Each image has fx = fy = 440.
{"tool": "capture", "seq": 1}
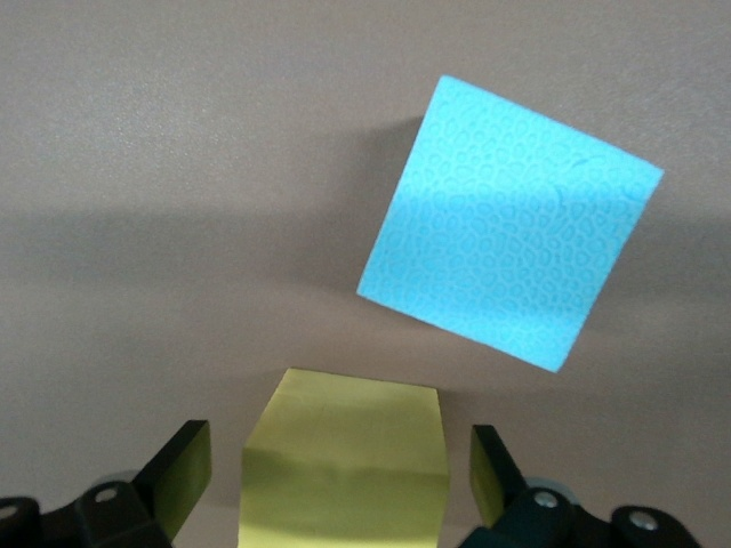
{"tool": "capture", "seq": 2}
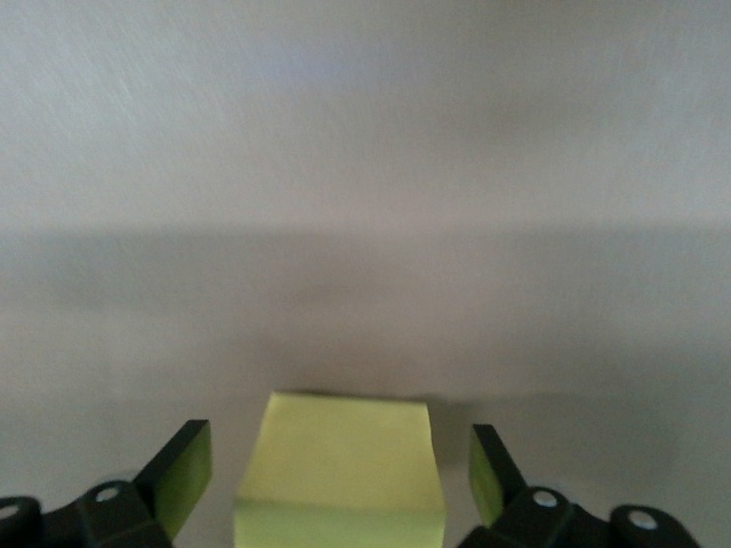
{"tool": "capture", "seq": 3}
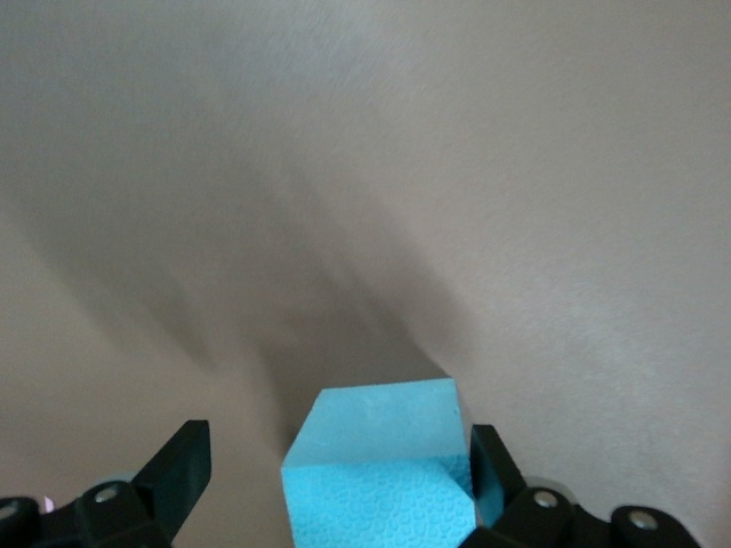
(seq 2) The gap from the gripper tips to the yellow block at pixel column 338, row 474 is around 29 millimeters.
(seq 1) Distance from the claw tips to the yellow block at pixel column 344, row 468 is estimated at 40 millimeters.
